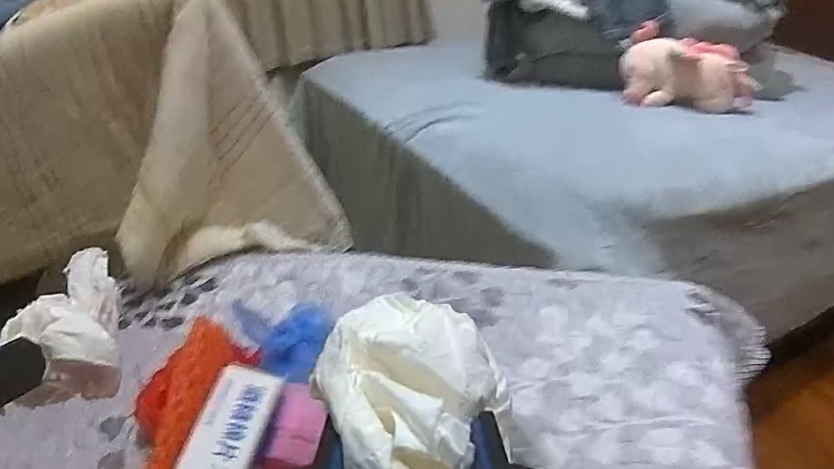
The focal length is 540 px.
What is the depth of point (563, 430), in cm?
29.8
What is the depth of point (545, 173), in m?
0.71
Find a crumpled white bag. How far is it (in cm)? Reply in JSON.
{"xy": [413, 390], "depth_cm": 11.9}
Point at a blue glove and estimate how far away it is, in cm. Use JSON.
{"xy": [293, 337], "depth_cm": 31.5}
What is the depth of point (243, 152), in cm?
57.9
